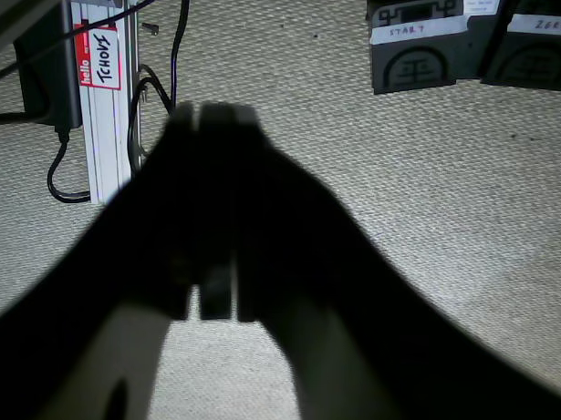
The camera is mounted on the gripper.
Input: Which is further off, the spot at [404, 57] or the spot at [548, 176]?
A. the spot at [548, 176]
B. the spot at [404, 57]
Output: A
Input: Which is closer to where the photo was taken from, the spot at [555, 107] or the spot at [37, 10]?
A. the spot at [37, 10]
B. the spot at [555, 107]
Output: A
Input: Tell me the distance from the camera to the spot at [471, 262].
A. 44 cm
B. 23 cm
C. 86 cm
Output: C
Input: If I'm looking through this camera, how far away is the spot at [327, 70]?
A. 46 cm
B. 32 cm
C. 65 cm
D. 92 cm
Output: C
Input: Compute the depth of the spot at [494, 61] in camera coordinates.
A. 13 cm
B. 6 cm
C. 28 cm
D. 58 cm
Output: D
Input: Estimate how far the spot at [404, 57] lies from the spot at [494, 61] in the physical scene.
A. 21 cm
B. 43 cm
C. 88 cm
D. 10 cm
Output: D
